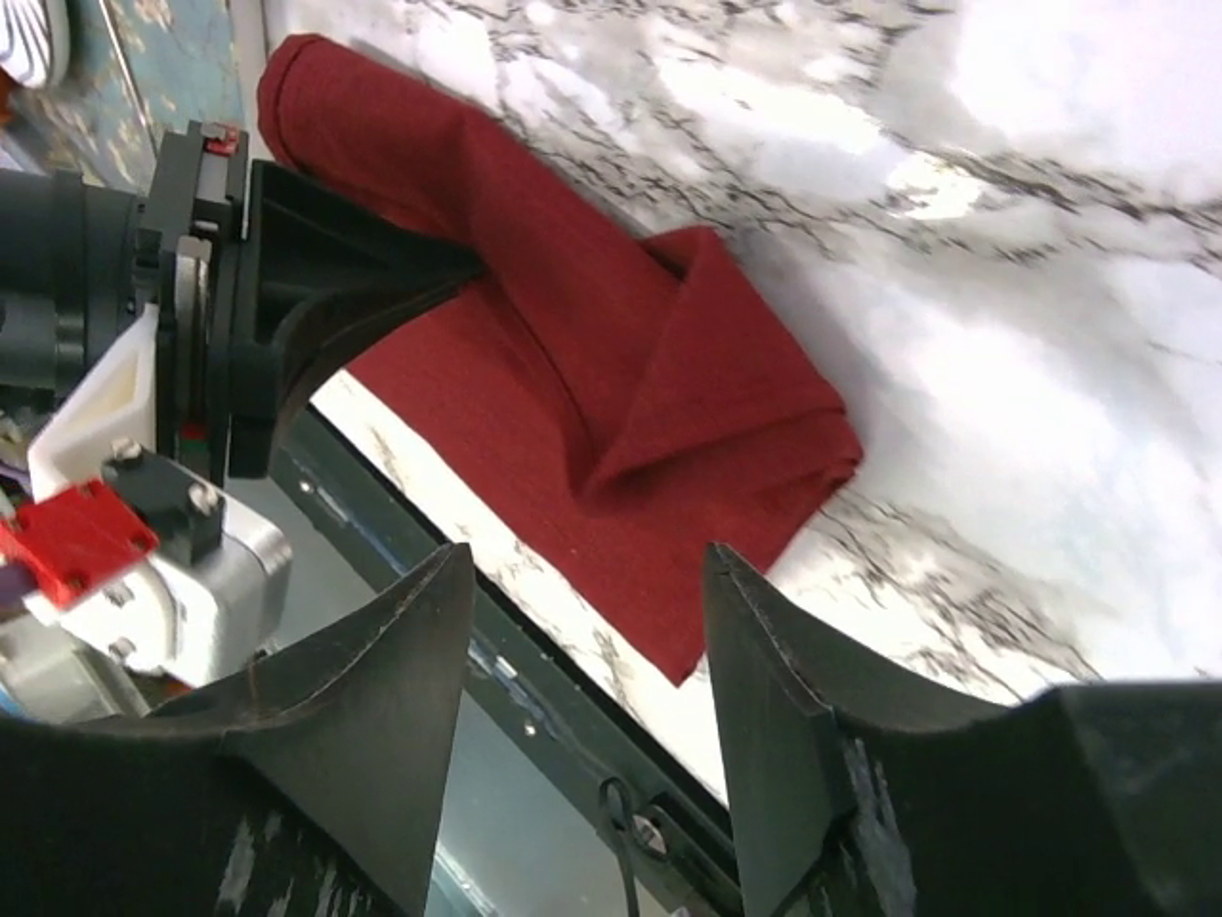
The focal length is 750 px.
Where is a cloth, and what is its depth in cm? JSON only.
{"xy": [613, 390], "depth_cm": 25.8}
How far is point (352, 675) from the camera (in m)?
0.085
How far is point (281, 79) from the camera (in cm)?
26.0
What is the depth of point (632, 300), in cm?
22.8
